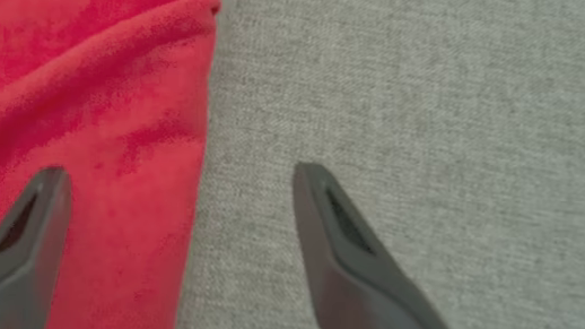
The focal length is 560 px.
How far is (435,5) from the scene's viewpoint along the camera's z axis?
17.1 centimetres

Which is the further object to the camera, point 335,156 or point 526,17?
point 526,17

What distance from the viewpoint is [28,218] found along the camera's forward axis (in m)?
0.083

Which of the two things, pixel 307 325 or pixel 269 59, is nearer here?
pixel 307 325

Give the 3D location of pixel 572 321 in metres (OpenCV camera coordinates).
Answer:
(0.062, 0.036, 0.146)

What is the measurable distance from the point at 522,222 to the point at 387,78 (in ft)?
0.156

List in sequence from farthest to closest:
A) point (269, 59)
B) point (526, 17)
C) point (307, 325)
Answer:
1. point (526, 17)
2. point (269, 59)
3. point (307, 325)

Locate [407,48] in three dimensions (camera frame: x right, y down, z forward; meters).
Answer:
(0.030, -0.032, 0.163)

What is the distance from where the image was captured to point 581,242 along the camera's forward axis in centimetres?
15.4

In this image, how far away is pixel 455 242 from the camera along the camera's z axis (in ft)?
0.480

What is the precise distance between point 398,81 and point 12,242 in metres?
0.111

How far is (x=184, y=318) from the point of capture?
0.125 m

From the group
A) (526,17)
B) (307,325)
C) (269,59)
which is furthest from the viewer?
(526,17)

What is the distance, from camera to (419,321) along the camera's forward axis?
8.0 centimetres

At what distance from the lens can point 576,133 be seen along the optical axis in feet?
0.540

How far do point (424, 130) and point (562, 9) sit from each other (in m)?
0.062

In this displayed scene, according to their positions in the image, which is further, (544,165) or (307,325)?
(544,165)

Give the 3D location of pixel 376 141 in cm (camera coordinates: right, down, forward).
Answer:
(2.0, -0.6, 15.1)

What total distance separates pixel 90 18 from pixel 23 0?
0.59 inches

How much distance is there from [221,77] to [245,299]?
57 mm

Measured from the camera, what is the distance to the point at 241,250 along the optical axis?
134 mm

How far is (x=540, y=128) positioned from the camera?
0.163m
